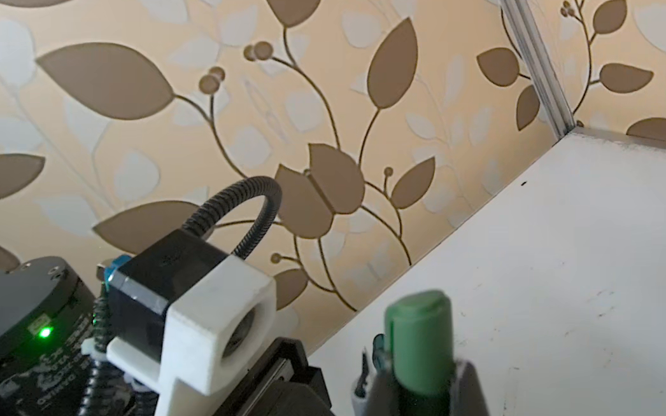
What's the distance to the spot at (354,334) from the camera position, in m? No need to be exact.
0.70 metres.
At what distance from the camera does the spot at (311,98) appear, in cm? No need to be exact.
70 centimetres.
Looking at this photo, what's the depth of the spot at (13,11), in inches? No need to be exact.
24 inches.
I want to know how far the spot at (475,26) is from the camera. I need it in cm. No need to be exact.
72 centimetres.
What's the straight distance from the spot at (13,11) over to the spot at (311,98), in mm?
381 millimetres.
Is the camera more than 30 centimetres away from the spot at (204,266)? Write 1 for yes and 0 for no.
0
